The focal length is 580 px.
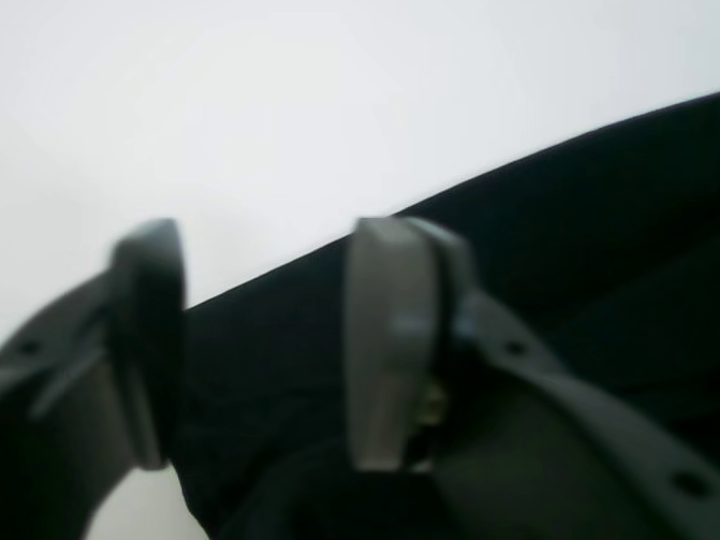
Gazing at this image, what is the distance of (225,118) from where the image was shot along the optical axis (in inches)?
8.28

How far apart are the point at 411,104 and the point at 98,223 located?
130mm

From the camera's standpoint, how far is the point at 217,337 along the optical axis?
0.686 feet

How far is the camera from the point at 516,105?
0.621 feet

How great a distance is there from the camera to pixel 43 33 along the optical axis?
233 millimetres

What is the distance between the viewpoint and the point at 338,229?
0.651 feet

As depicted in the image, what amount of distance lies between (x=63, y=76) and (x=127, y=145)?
4.5 centimetres

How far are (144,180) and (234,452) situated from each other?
0.109 metres

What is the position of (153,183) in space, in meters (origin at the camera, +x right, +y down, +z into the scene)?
(-0.080, -0.034, 0.218)

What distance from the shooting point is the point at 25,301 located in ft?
0.770

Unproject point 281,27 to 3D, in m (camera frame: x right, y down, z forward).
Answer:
(-0.028, -0.085, 0.206)

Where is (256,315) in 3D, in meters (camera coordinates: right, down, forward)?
(-0.037, 0.016, 0.205)

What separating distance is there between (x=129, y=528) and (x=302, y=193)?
14.9 centimetres

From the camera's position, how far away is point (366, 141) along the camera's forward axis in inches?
7.79

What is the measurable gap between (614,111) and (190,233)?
0.473ft

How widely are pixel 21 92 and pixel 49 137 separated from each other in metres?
0.026

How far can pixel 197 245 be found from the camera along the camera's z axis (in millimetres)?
212

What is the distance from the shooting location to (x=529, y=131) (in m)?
0.189
